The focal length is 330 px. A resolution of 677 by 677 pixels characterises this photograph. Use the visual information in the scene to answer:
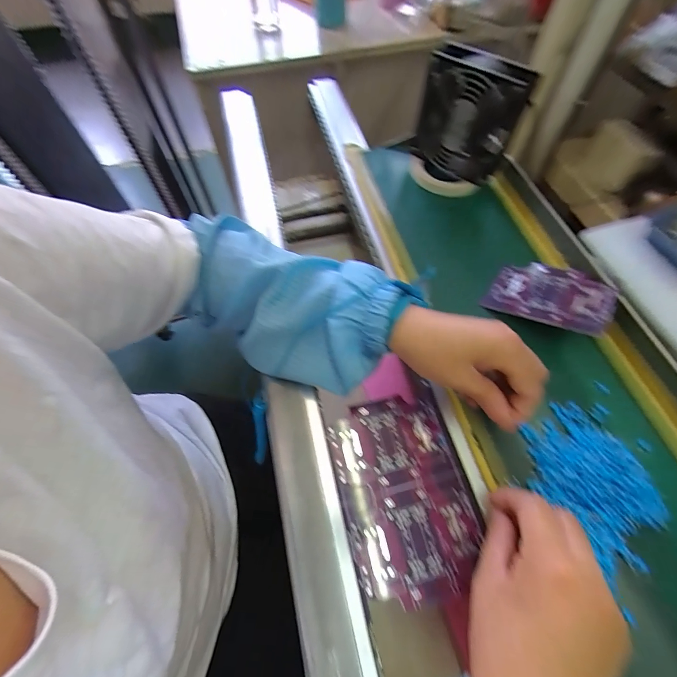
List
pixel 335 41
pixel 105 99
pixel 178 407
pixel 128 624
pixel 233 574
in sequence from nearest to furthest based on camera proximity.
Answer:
1. pixel 128 624
2. pixel 233 574
3. pixel 178 407
4. pixel 105 99
5. pixel 335 41

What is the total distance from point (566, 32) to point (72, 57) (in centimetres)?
75.8

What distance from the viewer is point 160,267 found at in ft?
0.927

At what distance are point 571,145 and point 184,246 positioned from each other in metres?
0.819

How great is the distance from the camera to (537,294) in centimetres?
36.5

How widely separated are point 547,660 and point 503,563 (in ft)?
0.165

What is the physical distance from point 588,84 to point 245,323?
767 millimetres

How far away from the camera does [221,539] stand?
0.381m

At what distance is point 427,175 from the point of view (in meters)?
0.464

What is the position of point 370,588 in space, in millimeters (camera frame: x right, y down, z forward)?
(25, 194, 260)

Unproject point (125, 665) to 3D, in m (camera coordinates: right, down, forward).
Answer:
(-0.137, 0.210, 0.215)

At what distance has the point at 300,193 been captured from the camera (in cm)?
62.4

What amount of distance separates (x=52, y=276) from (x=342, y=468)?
257mm

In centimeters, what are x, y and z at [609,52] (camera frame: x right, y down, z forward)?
(45.8, -48.4, 56.6)

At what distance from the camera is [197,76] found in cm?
61.5

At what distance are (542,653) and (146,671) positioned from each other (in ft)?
0.804

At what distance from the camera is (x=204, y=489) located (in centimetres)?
39.0

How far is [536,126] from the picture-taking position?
63.8 cm

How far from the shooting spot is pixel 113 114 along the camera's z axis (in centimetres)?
55.1

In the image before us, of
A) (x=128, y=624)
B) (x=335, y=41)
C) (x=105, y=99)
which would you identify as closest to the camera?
(x=128, y=624)

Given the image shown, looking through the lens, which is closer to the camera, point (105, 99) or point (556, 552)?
point (556, 552)

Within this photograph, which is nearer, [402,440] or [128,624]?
[128,624]
